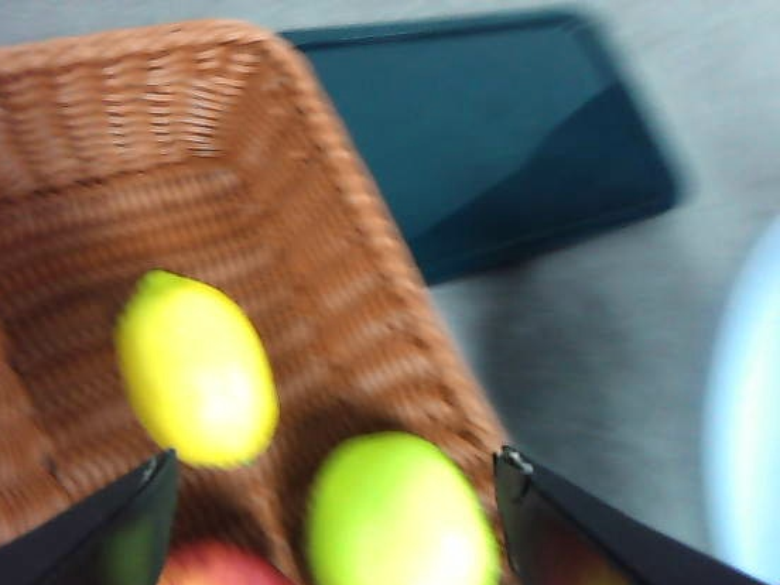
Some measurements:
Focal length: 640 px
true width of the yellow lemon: 0.055 m
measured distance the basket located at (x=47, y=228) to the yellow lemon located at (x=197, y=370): 0.112 m
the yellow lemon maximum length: 0.081 m
